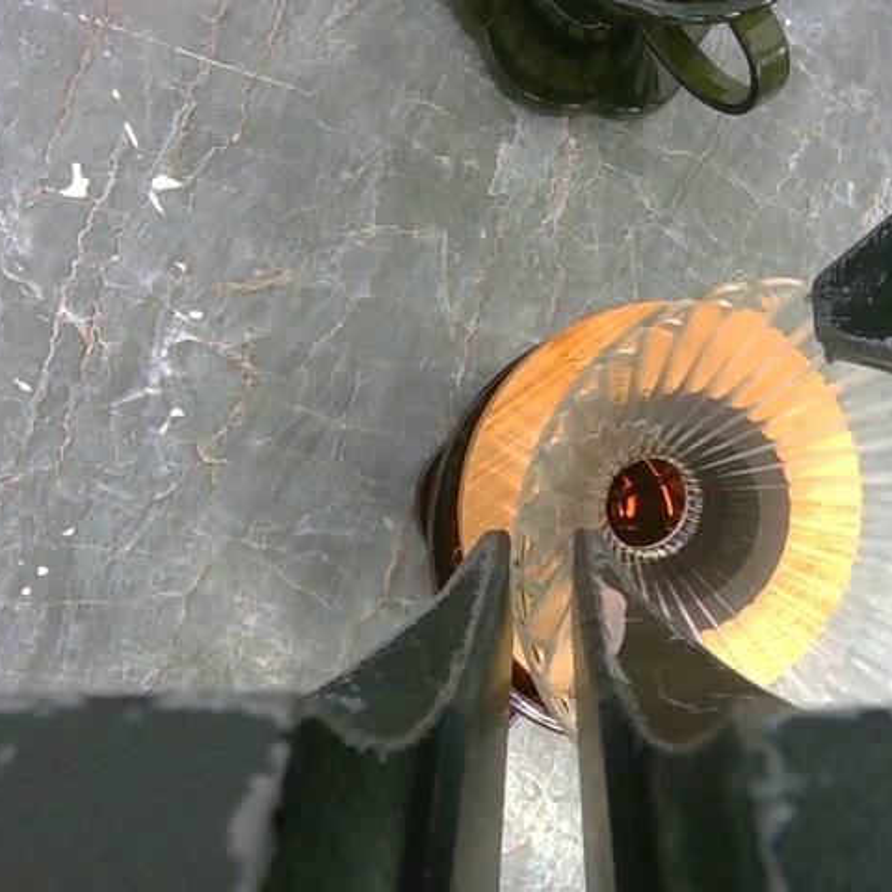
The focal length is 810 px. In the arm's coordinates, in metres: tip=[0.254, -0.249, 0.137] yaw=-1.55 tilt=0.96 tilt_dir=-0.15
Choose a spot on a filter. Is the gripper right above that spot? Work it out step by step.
Filter: at (787, 484)
Where the gripper would land: (459, 527)
Offset right in the picture: about 0.065 m
Offset up in the picture: about 0.012 m
Picture right, in the arm's axes = (cos(yaw), sin(yaw)) = (cos(-1.55), sin(-1.55)) = (0.021, -1.000)
Picture up, in the arm's axes = (-sin(yaw), cos(yaw)) = (1.000, 0.021)
Move = offset right * picture right + offset up * picture up = 0.065 * (0.021, -1.000) + 0.012 * (1.000, 0.021) = (0.013, -0.065) m
New position = tip + move = (0.254, -0.249) + (0.013, -0.065) = (0.267, -0.314) m
Distance to move = sqrt(0.013^2 + (-0.065)^2) = 0.066 m
Lined up (within 0.02 m)? 0.066 >= 0.02, so no
